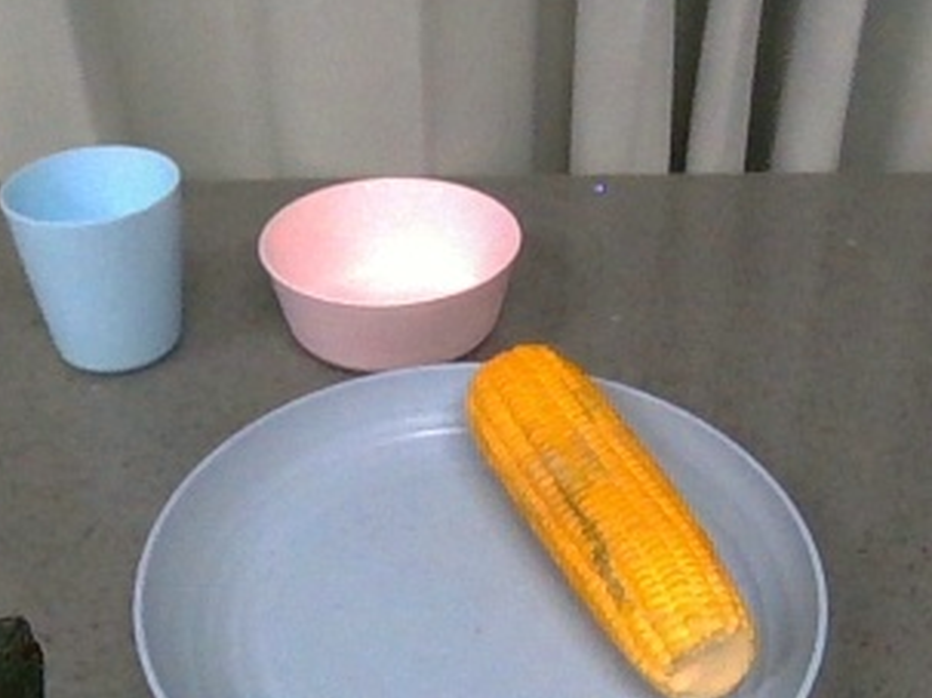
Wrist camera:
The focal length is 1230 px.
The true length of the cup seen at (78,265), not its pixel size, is 0.101 m.
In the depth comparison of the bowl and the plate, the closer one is the plate.
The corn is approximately 0.046 m in width.
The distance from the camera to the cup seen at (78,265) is 0.512 m.
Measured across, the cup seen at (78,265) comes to 0.065 m.
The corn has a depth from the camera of 0.406 m.
